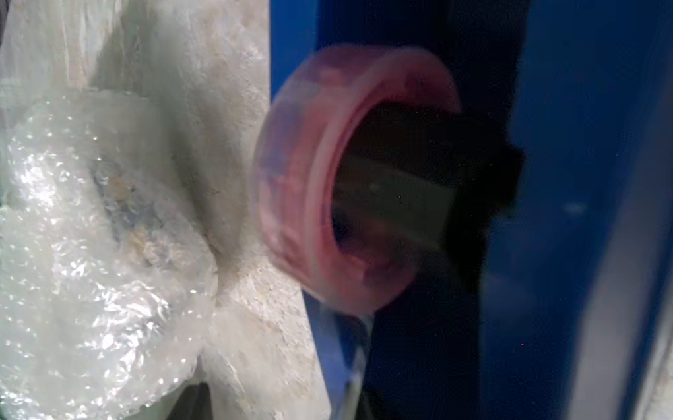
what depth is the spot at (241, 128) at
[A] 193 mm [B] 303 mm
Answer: A
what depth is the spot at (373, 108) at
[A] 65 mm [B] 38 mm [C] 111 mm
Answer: A
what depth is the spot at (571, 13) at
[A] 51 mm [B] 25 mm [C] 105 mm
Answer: A
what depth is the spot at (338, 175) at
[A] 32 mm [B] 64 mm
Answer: B
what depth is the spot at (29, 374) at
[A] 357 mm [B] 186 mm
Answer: B
